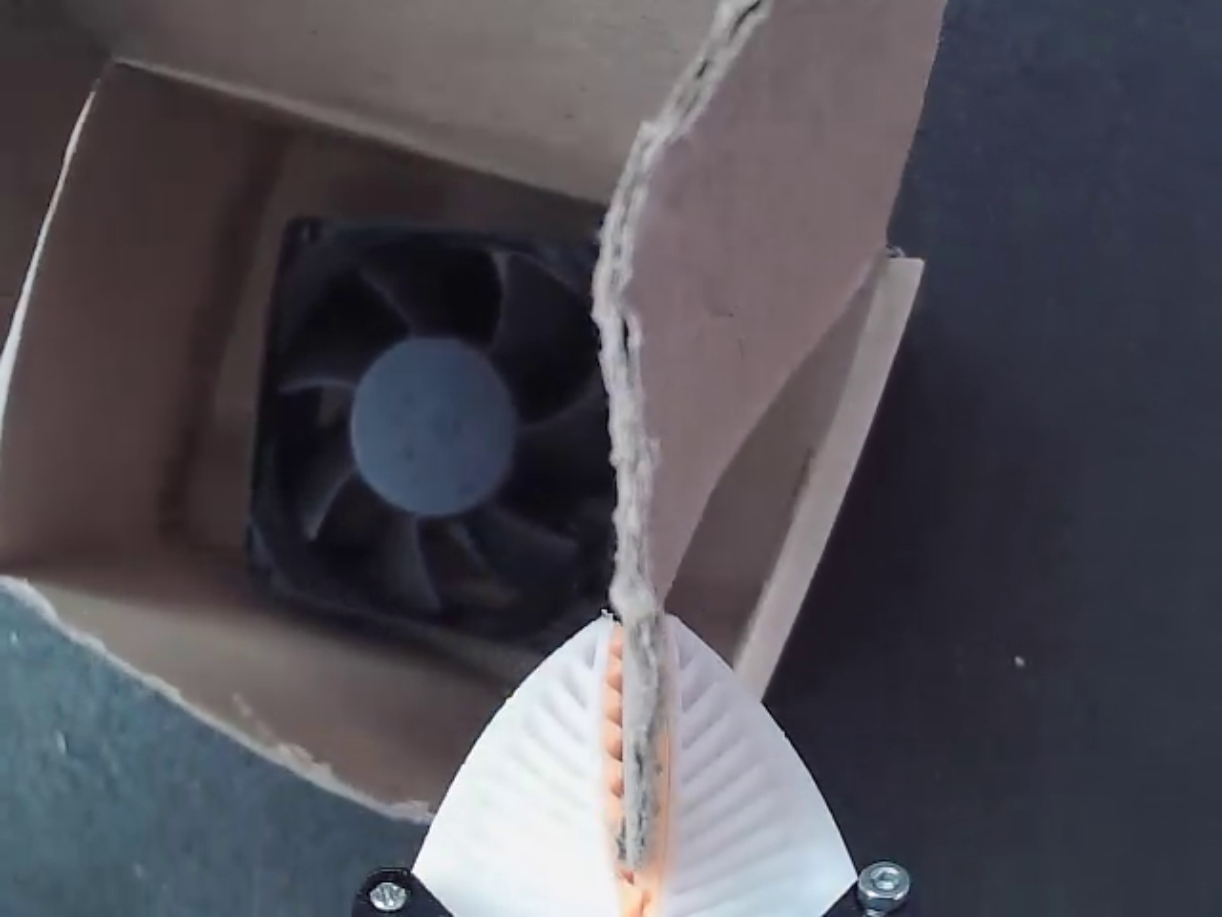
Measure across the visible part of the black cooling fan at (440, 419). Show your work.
Real size ≈ 9.2 cm
Edge pixels: (421, 620), (458, 235)
Apparent size = √((458 − 421)² + (620 − 235)²) = 387 px
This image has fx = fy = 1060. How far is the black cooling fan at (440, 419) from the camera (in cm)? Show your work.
Distance = focal length × real size ÷ apparent size = 1060 × 9.2 ÷ 387 = 25.2 cm
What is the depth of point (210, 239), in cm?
25.1
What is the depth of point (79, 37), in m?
0.173
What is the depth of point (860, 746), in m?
0.255
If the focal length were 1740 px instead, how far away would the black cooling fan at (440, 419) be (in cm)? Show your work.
Distance = focal length × real size ÷ apparent size = 1740 × 9.2 ÷ 387 = 41.4 cm
